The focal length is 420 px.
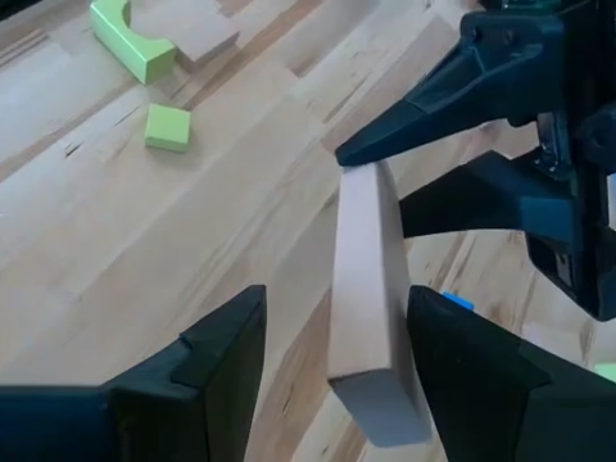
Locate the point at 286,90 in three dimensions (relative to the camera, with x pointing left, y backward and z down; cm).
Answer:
(2.0, -39.3, -13.2)

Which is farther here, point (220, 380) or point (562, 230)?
point (562, 230)

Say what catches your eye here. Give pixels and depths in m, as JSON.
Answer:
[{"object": "long tan wooden bar", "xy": [370, 302], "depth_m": 0.104}]

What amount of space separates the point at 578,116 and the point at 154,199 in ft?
0.873

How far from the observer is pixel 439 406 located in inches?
3.45

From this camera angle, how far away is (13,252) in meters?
0.263

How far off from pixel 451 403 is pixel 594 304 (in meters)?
0.139

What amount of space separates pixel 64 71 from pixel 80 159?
75 mm

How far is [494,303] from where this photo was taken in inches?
15.93

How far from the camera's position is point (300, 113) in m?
0.390

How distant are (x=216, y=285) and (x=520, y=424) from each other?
0.869ft

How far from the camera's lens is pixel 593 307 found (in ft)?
0.600

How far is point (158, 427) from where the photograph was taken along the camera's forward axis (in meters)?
0.042

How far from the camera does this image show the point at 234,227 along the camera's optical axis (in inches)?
12.88

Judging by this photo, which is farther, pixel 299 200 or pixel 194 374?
pixel 299 200

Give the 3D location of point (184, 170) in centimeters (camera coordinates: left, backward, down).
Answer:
(9.7, -32.6, -4.8)

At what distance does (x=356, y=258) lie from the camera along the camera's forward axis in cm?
12.0

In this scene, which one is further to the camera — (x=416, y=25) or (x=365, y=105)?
(x=416, y=25)
